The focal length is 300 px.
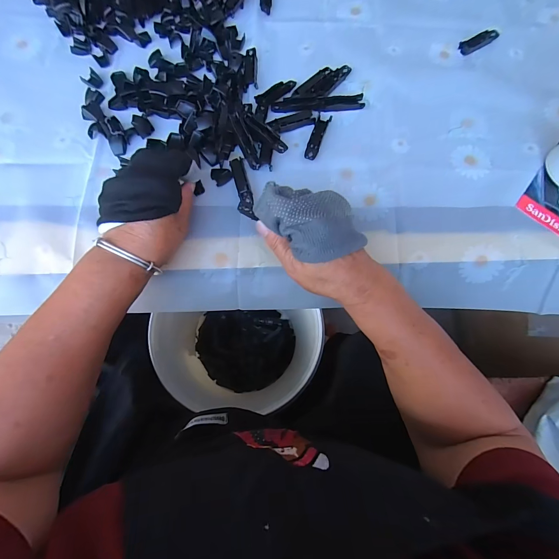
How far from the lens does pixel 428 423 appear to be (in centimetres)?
28.9

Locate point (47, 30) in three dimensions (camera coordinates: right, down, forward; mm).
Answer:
(-318, -342, 413)

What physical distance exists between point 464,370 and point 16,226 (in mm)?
487

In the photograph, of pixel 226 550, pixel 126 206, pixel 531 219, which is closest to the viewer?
pixel 226 550

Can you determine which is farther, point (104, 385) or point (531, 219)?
point (104, 385)

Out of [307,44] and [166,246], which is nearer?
[166,246]

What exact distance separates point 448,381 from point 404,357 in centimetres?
4.1

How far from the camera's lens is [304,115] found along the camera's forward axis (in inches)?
14.69

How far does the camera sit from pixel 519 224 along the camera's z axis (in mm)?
341

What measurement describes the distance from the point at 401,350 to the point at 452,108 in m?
0.32

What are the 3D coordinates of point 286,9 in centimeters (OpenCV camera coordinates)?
(1.0, -38.2, 42.6)

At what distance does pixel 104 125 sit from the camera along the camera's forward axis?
1.186 ft

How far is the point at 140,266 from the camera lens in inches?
10.78

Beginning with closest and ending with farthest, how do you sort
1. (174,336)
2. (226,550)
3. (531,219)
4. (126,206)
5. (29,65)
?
1. (226,550)
2. (126,206)
3. (531,219)
4. (29,65)
5. (174,336)

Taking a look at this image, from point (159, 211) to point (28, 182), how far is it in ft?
0.69

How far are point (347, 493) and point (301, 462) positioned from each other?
0.04 meters

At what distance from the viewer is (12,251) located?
0.33 m

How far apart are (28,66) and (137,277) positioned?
365 mm

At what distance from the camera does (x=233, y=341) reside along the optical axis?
30.43 inches

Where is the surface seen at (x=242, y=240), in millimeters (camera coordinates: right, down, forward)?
(-42, -44, 339)

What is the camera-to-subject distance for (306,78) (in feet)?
1.29

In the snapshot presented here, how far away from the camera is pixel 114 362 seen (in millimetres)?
463

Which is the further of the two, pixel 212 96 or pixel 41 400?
pixel 212 96
